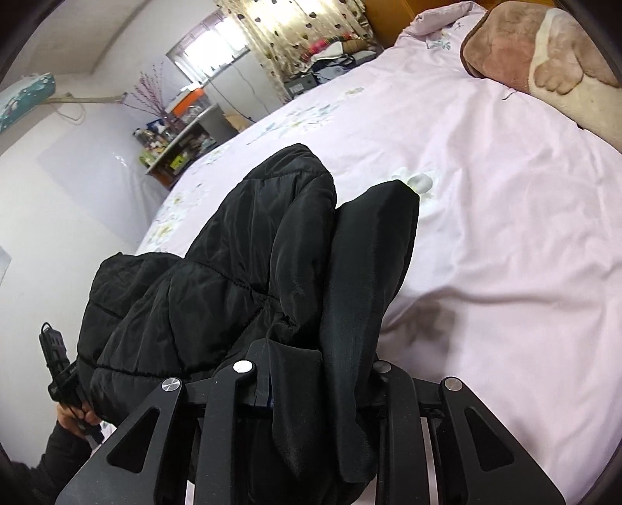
real distance the spot at pixel column 186, row 166 to the spot at pixel column 290, row 269 - 2.0 meters
larger camera distance the spot at pixel column 378, row 72 or the spot at pixel column 290, row 269 - The spot at pixel column 378, row 72
the spot at pixel column 186, row 166 observed depth - 1.7 meters
the spot at pixel column 164, row 243 → the spot at pixel column 147, row 217 length - 1.2 meters
the spot at pixel column 156, row 204 depth from viewpoint - 1.6 meters
proximity winner the spot at pixel column 140, row 166 vs the spot at pixel column 164, row 243 - The spot at pixel column 164, row 243
